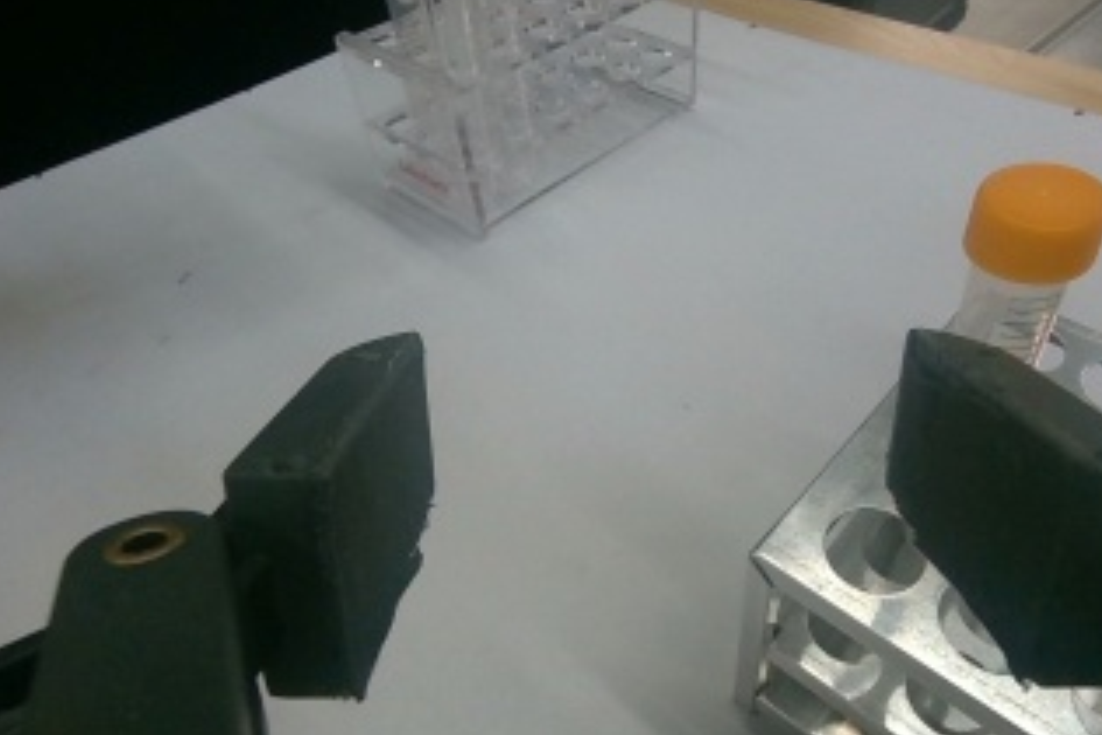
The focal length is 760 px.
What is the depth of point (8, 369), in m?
0.303
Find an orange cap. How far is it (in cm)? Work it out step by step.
Position in the image: (1044, 208)
Edge pixels: (1039, 166), (1039, 281)
Size in pixels = 281 − 166 = 115 px
Actual size ≈ 2.0 cm
Distance = focal length × actual size / size in pixels = 760 × 2.0 / 115 = 13.2 cm
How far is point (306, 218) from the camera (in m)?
0.363
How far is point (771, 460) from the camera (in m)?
0.250
